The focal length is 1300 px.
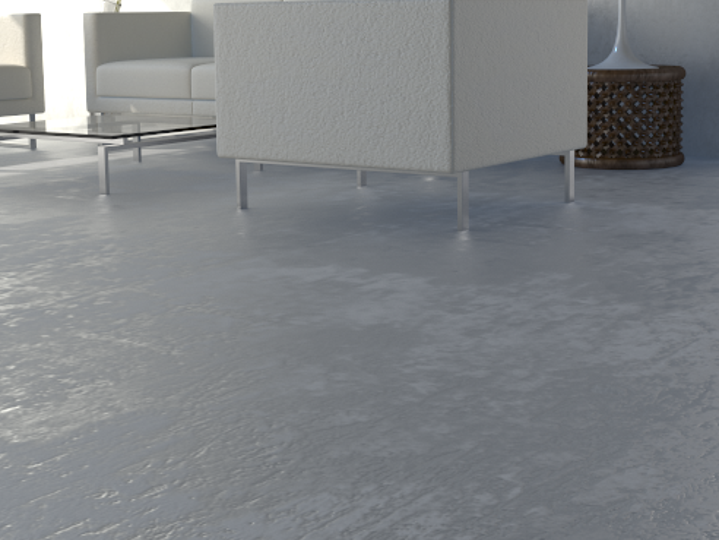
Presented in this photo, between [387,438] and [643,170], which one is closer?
[387,438]

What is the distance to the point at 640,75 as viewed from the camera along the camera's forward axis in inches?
177

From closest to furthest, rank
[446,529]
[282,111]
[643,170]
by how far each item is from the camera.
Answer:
1. [446,529]
2. [282,111]
3. [643,170]

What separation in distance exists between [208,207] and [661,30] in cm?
210

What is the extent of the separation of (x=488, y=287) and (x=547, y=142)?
1085 mm

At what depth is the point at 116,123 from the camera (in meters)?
4.55

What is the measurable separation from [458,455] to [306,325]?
74 centimetres

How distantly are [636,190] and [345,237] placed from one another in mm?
1195

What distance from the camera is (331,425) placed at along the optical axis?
69.7 inches

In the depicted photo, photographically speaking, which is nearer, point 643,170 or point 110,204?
point 110,204

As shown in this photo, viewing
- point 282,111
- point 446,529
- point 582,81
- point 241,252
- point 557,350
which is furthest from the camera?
point 582,81

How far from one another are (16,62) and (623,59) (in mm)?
2663

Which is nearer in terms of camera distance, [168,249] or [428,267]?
[428,267]

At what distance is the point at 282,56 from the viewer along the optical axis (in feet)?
11.5

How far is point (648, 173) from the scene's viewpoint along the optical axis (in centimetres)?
446

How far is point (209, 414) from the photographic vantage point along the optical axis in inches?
71.8

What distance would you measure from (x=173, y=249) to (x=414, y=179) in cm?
145

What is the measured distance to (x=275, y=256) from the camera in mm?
3010

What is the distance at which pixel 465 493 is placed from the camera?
1515 mm

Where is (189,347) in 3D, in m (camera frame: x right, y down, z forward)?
(-0.29, 0.13, 2.19)

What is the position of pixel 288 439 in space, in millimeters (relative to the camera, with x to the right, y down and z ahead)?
(-93, 220, 1712)

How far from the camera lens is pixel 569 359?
2088mm

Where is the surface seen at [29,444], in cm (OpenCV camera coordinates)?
(-43, 23, 171)
